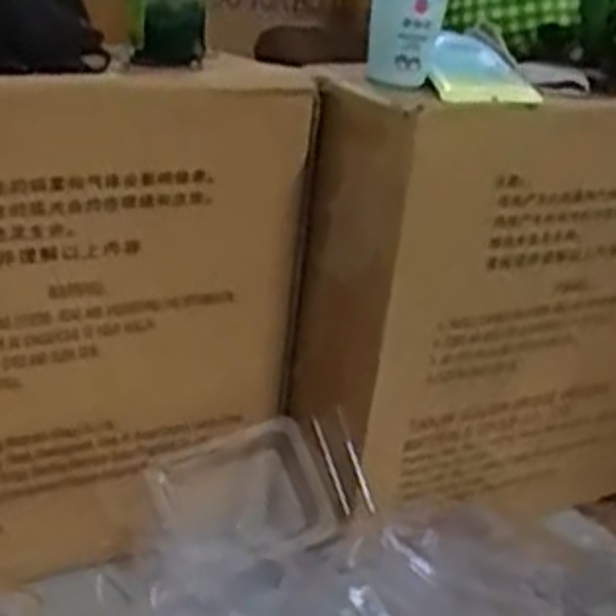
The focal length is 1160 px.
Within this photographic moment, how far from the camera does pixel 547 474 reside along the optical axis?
77.7cm

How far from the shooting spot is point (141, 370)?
0.63 m

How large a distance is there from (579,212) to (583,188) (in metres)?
0.01

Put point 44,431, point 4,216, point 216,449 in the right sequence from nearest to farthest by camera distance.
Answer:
point 4,216
point 44,431
point 216,449

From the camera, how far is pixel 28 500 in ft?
2.01

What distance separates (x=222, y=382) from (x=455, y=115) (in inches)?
7.67

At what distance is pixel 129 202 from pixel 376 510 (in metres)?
0.22

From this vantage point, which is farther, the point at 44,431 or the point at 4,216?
the point at 44,431

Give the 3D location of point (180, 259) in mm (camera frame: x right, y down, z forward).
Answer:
(-68, -26, 619)

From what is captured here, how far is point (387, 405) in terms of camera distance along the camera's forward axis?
64.6 centimetres

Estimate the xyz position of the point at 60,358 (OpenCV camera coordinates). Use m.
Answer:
(-0.129, 0.026, 0.594)

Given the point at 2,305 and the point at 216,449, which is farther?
the point at 216,449

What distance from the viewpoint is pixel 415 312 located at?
0.63m

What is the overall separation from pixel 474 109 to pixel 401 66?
6.1 centimetres

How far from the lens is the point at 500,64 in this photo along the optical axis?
68.9 cm

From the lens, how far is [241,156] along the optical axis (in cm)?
61.9

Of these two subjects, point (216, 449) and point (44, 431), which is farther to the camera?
point (216, 449)

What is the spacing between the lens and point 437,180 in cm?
60.9

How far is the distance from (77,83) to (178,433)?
20.8 cm

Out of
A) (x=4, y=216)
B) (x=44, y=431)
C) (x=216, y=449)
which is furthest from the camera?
(x=216, y=449)

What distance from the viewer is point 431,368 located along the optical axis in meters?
0.66

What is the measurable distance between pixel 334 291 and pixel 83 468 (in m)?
0.17

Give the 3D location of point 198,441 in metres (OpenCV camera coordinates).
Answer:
(-0.064, 0.078, 0.669)
